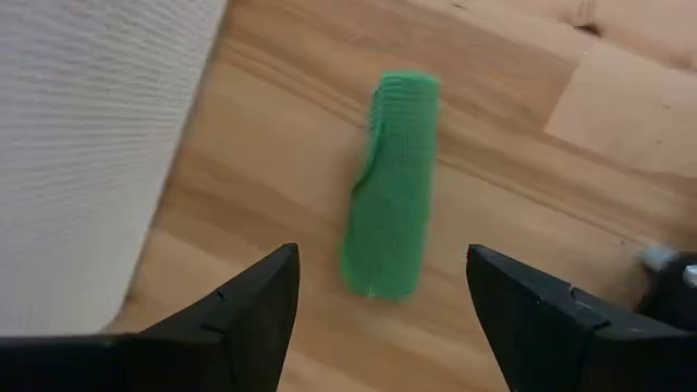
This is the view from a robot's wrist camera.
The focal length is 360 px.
grip width for the green roll: 3.4 cm
depth at the green roll: 15.5 cm
the green roll max extent: 10.2 cm
